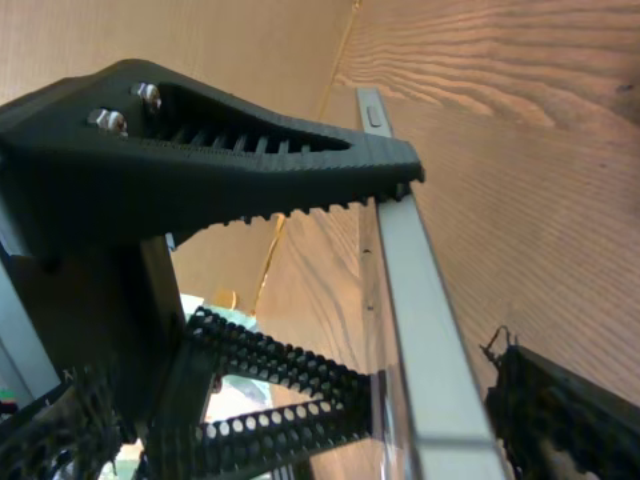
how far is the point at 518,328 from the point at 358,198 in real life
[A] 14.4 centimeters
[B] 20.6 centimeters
[B]
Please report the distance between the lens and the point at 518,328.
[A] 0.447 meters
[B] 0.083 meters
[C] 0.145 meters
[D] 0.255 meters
[D]
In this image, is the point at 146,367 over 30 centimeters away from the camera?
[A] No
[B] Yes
[A]
